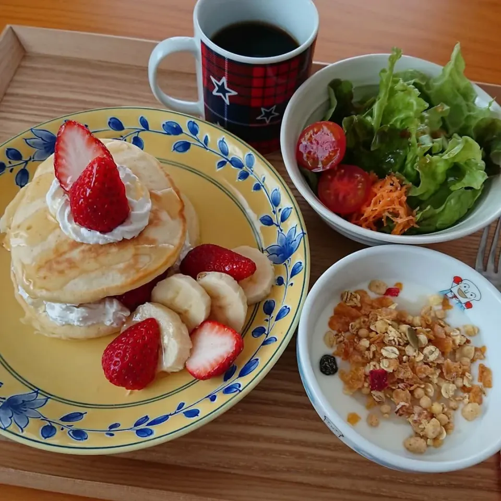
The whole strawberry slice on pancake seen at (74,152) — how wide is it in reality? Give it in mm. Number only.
32
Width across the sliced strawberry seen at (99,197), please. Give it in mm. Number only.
31
